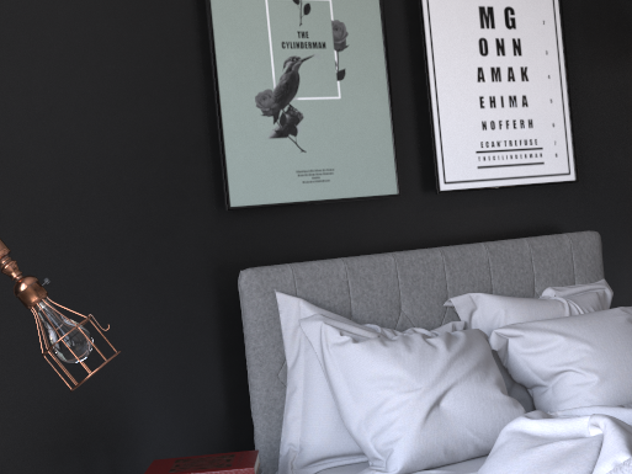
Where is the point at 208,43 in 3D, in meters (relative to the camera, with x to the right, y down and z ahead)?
(-0.40, -0.73, 4.13)

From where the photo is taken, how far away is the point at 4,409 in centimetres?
369

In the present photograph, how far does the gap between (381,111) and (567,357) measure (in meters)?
1.23

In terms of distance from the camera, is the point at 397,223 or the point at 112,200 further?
the point at 397,223

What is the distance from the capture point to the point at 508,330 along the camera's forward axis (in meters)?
4.12

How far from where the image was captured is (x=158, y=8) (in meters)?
4.04

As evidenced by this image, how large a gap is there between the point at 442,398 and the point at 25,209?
1.56 metres

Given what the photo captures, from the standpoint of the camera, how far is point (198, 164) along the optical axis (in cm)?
408

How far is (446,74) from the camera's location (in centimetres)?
461

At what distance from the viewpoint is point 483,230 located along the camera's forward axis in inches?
186

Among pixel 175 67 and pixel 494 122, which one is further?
pixel 494 122

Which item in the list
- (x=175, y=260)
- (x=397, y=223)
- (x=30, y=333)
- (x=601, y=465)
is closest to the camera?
(x=601, y=465)

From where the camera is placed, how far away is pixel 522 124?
4808 mm

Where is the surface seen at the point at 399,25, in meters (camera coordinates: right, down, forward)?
(0.35, -0.88, 4.57)

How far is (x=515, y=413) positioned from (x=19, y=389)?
1700 mm

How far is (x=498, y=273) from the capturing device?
455 centimetres

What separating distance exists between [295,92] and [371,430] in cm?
137

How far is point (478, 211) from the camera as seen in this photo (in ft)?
15.5

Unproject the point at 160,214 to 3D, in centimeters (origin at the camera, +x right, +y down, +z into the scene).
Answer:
(-57, -8, 400)

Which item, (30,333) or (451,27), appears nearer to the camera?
(30,333)

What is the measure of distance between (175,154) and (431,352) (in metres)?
1.19

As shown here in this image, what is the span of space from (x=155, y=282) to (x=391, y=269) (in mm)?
936

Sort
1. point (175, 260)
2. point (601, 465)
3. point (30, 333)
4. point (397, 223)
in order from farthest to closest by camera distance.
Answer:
point (397, 223), point (175, 260), point (30, 333), point (601, 465)
